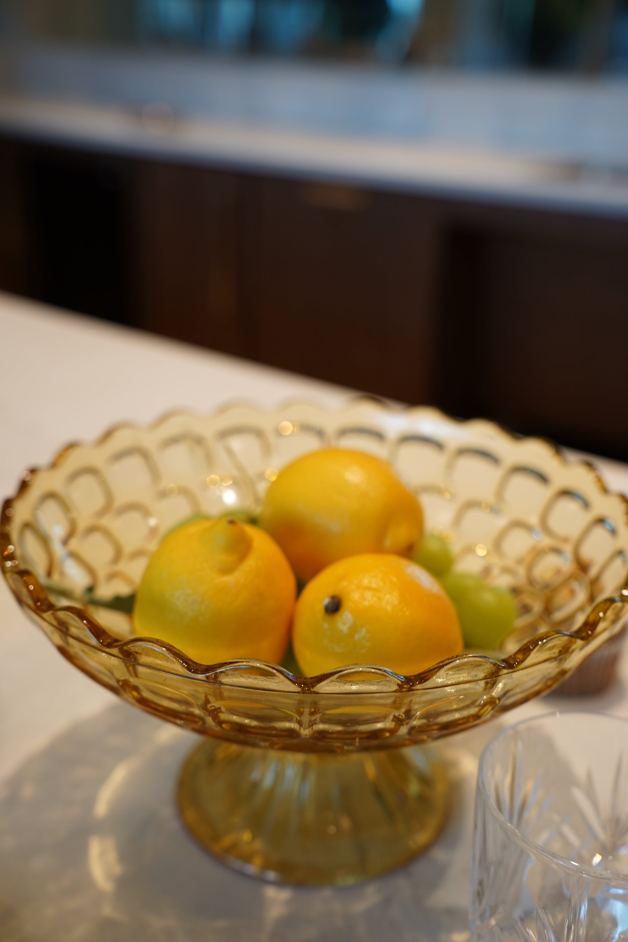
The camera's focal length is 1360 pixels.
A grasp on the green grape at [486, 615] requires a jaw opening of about 2cm.
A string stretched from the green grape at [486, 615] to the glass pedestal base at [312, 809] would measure 10cm.
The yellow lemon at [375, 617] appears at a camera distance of 49cm.
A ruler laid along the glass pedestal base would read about 10cm.
